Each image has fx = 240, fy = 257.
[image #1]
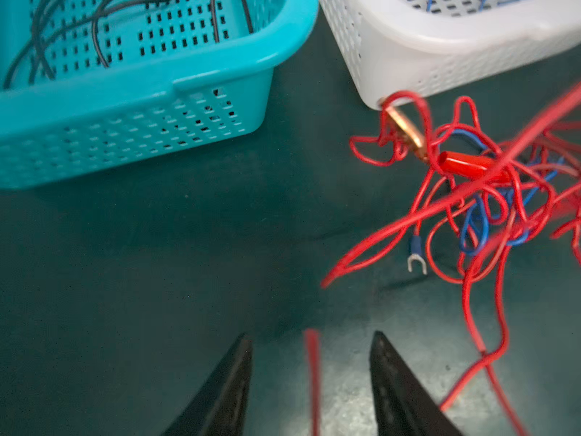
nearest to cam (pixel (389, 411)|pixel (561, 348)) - Pixel (389, 411)
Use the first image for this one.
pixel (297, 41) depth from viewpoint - 90 millimeters
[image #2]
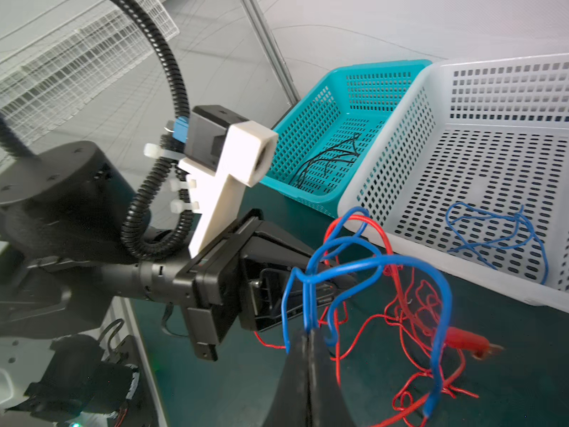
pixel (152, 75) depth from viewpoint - 601 millimeters
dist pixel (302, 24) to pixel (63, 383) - 783 millimeters
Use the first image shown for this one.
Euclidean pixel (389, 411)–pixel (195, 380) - 137 millimeters
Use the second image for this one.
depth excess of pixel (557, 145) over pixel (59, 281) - 122 millimeters
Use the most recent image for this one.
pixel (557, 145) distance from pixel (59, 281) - 591 millimeters
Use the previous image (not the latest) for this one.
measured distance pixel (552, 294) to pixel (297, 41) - 228 millimeters
